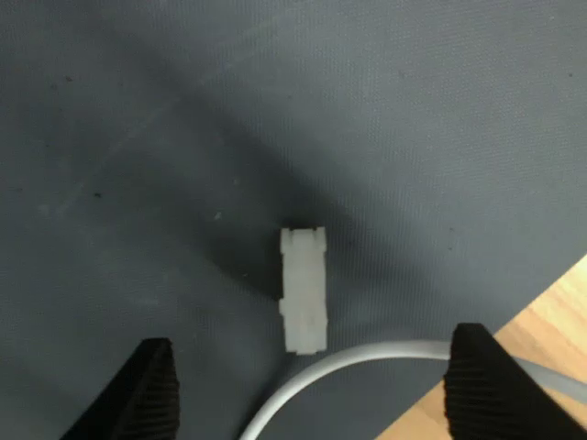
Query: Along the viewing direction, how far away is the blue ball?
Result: No blue ball in this image.
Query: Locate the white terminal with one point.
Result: (x=304, y=291)
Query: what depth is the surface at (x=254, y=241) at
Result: Roughly 15.6 cm.
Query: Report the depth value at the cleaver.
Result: Not visible.
